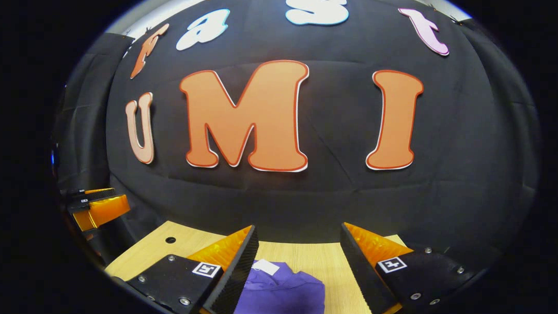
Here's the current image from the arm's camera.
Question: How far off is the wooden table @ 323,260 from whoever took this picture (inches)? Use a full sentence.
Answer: Looking through the camera, the wooden table @ 323,260 is about 18.3 in away.

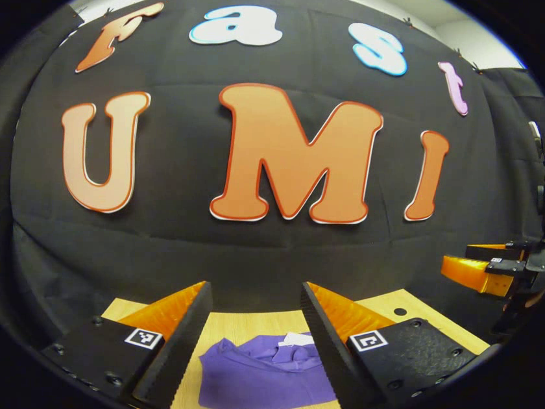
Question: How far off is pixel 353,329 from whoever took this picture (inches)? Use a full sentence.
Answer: Looking through the camera, pixel 353,329 is about 3.2 in away.

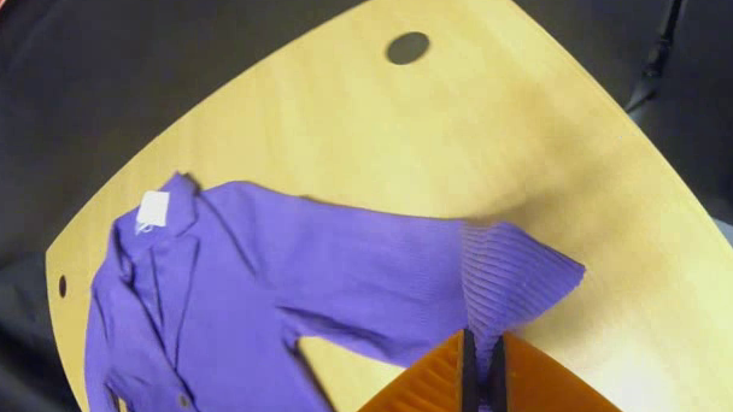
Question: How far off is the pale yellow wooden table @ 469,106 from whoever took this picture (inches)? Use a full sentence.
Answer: Looking through the camera, the pale yellow wooden table @ 469,106 is about 14.2 in away.

